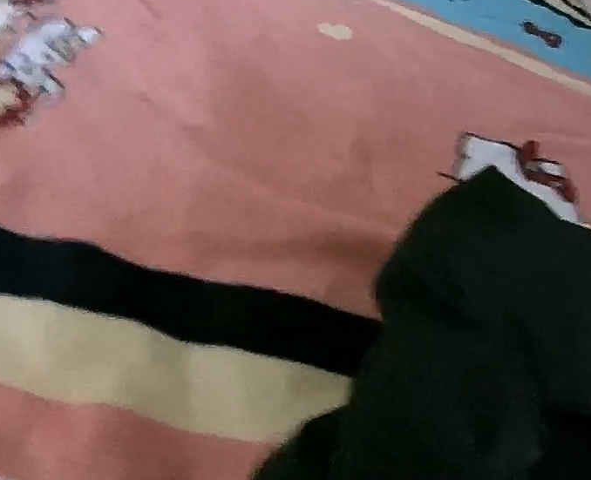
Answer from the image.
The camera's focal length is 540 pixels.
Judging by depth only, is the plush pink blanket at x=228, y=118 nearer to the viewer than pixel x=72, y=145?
No.

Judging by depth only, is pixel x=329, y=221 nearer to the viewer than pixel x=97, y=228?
No.

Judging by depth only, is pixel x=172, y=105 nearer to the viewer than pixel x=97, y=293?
No.

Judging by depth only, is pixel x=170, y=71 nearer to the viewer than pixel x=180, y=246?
No.

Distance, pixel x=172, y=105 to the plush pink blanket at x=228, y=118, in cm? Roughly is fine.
4

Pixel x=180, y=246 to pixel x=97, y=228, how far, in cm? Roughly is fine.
5

